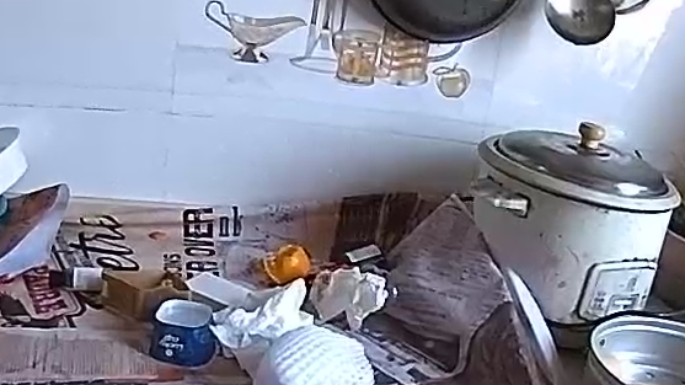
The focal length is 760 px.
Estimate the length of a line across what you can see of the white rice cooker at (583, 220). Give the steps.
Real span ≈ 25.5 cm
Edges: (508, 131), (647, 297)
Span in the image = sqrt((647 - 508)^2 + (297 - 131)^2) = 217 px
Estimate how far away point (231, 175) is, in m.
1.016
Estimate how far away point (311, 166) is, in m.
1.026
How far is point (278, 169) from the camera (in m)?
1.022
